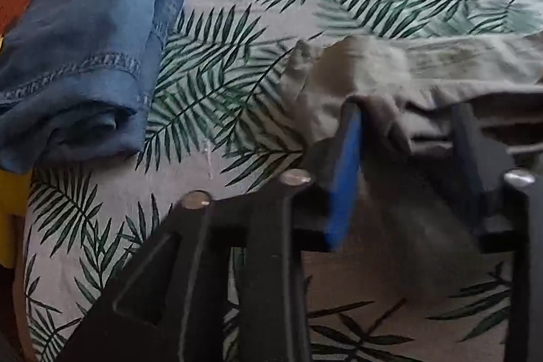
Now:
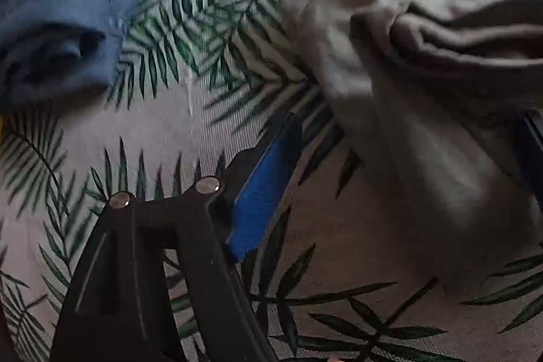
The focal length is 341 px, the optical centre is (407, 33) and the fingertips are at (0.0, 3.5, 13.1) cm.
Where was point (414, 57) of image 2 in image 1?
[380, 134]
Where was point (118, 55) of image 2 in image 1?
[145, 126]
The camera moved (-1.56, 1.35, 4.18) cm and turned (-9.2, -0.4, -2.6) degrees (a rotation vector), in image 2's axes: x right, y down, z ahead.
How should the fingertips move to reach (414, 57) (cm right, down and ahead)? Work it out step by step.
In image 1: (380, 134)
Lens distortion: small
Without the rotation = (380, 134) rotated by (9.2, 0.4, 2.6) degrees = (380, 75)
Disparity in x = 380 - 414 = -34 px
Pixels from centre = 380 - 407 = -27 px
Depth = (focal length · move right - pixels from centre · move ahead) / disparity = (341 · (-1.56) - (-27) · 4.18) / (-34) = (-531.96 - (-112.86)) / (-34) = -419.1 / (-34) = 12.3 cm
Right of the camera = (x - centre x) · depth / focal length = (414 - 407) · 12.3 / 341 = 0.3 cm
Down from the camera = (y - centre y) · depth / focal length = (57 - 33) · 12.3 / 341 = 0.9 cm
From the fingertips = (right, down, depth) - fingertips = (0.3, 0.9, 12.3) - (0.0, 3.5, 13.1) = (0.3, -2.6, -0.8) cm
Would the fingertips close on that exact spot? no
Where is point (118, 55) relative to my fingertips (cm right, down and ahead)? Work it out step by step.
In image 1: (145, 126)
Lens distortion: too large to triangulate
Depth by eye ≈ 13.9 cm
Right of the camera ≈ -16.3 cm
Down from the camera ≈ 1.3 cm
From the fingertips = (right, down, depth) - fingertips = (-16.3, 1.3, 13.9) - (0.0, 3.5, 13.1) = (-16.3, -2.2, 0.8) cm
Would the fingertips close on that exact spot? no
